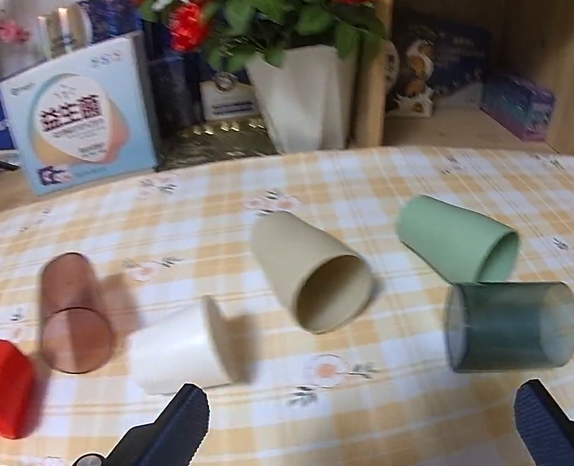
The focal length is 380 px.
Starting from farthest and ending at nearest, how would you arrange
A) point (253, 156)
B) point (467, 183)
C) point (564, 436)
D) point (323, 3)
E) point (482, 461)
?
point (253, 156) → point (467, 183) → point (323, 3) → point (482, 461) → point (564, 436)

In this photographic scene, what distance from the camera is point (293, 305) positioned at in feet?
0.860

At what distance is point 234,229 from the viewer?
1.369 ft

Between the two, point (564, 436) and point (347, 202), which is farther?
point (347, 202)

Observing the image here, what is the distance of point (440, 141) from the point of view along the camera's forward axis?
0.638m

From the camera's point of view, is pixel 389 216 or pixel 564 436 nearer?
pixel 564 436

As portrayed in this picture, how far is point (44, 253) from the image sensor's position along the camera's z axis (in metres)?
0.423

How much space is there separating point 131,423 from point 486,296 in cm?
27.1

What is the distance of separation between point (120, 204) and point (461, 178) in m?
0.467

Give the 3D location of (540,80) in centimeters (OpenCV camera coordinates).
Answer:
(51.0, -34.6, 62.9)

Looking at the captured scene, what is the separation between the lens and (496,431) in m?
0.206

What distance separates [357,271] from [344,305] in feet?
0.101

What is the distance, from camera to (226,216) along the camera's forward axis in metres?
0.440

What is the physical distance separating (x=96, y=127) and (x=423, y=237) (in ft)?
1.775

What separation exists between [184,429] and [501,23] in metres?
0.993

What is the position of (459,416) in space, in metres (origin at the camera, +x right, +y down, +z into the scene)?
(0.116, 0.127, 0.221)

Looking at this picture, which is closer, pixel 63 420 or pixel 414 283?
pixel 63 420

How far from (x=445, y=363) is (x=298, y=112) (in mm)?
400

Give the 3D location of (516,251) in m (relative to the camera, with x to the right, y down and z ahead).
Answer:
(0.204, 0.013, 0.298)

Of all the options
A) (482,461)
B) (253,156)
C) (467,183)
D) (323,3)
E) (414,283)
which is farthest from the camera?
(253,156)

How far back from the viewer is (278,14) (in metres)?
0.356

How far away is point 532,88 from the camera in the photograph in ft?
1.999

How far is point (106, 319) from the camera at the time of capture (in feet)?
0.887
